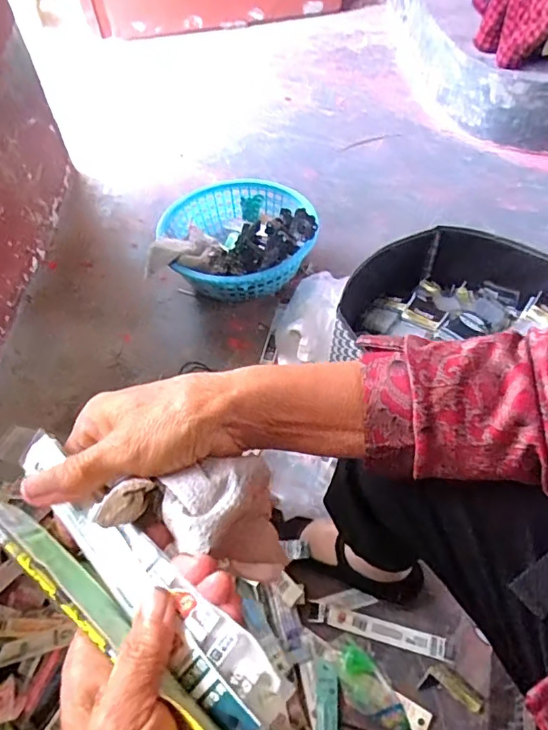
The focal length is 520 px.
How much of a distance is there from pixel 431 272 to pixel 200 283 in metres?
0.440

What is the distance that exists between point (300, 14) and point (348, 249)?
1.429 m

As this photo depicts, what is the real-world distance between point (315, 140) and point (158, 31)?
3.475ft

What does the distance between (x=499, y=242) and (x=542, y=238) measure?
0.408 meters

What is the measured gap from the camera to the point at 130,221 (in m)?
1.318

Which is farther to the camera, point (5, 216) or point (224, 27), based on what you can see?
point (224, 27)

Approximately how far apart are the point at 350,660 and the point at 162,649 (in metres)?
0.503

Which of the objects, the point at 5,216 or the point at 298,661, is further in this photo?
the point at 5,216

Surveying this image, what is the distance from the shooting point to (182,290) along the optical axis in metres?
1.131

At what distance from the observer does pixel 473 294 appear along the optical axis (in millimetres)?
943

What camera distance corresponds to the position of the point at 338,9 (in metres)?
2.103

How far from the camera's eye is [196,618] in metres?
0.241

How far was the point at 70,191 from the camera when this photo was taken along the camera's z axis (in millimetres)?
1392

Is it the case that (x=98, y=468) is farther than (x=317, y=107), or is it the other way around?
(x=317, y=107)

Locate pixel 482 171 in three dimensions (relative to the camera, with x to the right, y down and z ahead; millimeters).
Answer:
(543, -504, 1350)

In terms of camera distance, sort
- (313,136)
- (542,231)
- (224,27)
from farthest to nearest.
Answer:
(224,27), (313,136), (542,231)

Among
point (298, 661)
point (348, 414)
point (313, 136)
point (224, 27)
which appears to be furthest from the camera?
point (224, 27)

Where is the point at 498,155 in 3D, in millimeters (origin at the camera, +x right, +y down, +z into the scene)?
(606, -568, 1403)

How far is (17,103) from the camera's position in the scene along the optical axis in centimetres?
115.2

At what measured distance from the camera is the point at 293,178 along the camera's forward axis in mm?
1391

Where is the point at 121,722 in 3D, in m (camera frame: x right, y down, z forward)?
(-0.061, 0.142, 0.206)

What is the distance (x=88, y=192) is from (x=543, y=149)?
4.065ft

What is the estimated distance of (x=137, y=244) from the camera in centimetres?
125.2
